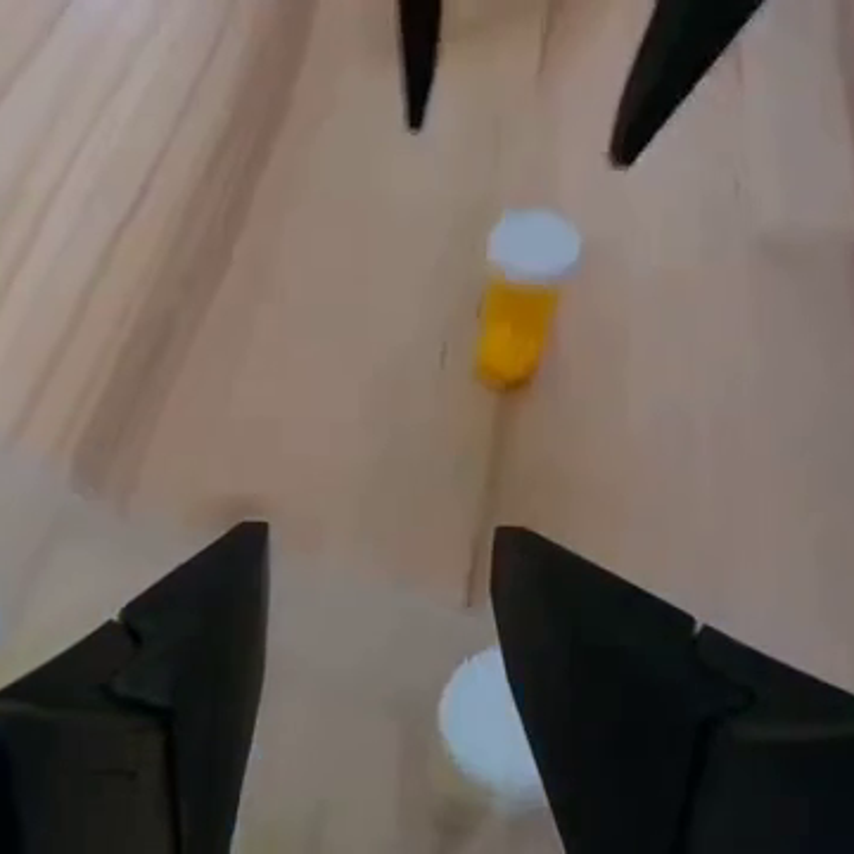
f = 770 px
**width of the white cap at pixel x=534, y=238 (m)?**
0.026

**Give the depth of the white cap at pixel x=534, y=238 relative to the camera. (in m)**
0.222

